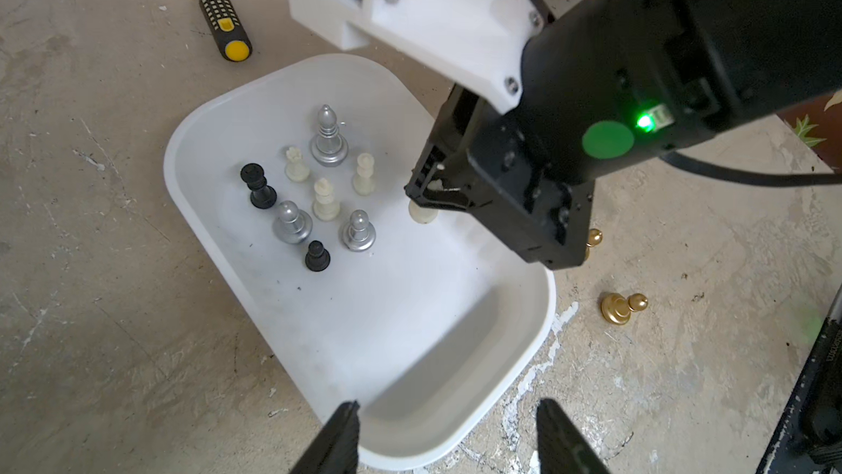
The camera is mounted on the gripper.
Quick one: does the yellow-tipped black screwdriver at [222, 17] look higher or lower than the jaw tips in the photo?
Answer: In the photo, the yellow-tipped black screwdriver at [222, 17] appears higher than the jaw tips.
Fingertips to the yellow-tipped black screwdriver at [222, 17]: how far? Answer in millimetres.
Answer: About 352 millimetres from the yellow-tipped black screwdriver at [222, 17].
